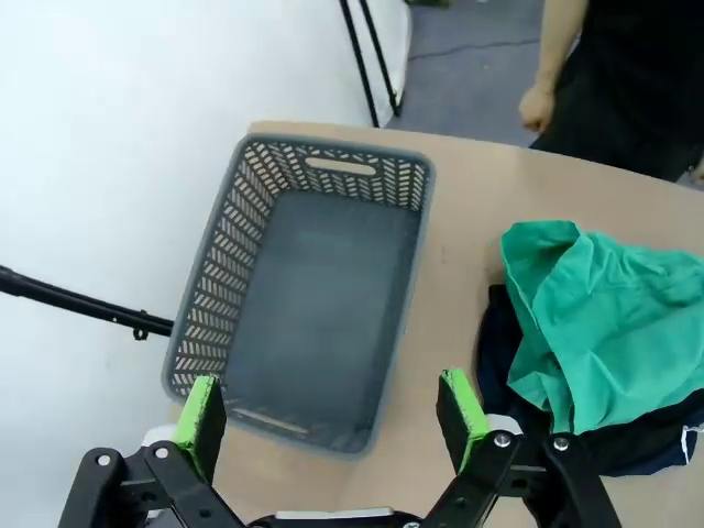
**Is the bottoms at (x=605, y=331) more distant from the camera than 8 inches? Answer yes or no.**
yes

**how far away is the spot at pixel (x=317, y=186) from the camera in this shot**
The depth is 20.4 inches.

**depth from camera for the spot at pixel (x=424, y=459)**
About 16.8 inches.

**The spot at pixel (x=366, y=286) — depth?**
Maybe 19.3 inches.

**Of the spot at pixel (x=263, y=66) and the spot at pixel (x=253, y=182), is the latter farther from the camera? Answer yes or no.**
no

